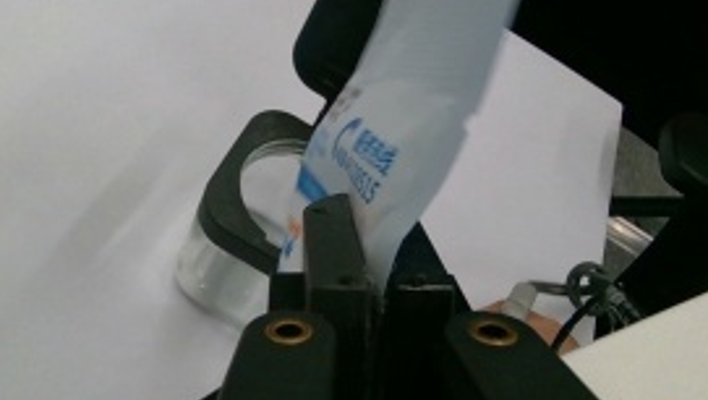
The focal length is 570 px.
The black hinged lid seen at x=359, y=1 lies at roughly 24 cm from the camera.
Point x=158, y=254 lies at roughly 29 cm from the camera.
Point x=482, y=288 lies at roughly 37 cm from the camera.
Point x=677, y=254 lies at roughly 55 cm from the camera.
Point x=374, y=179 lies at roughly 11 cm from the camera.
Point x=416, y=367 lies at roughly 8 cm from the camera.
